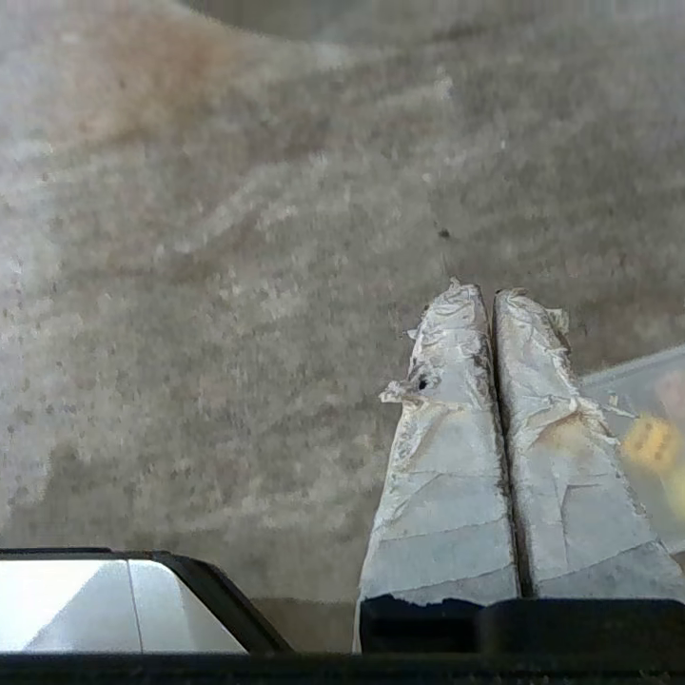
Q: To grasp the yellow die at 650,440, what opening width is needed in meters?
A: roughly 0.053 metres
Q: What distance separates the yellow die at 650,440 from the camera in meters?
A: roughly 0.629 metres
